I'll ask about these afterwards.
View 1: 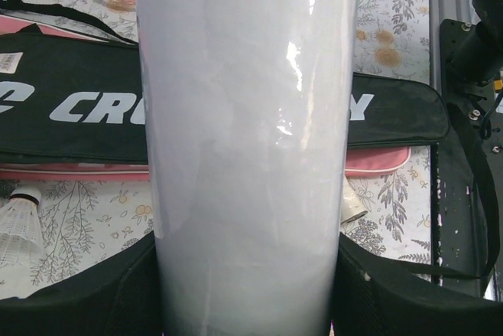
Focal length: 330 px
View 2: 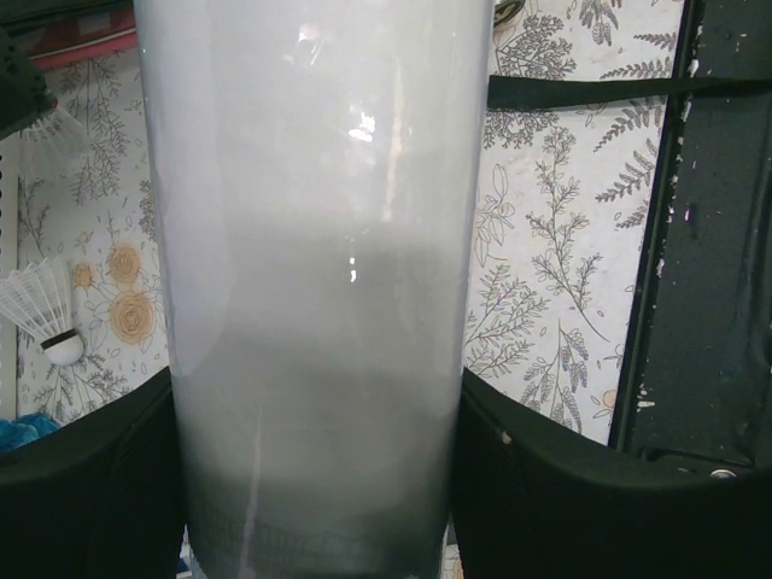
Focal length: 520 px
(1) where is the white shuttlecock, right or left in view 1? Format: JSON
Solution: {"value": "left"}
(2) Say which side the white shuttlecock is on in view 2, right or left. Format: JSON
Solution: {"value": "left"}
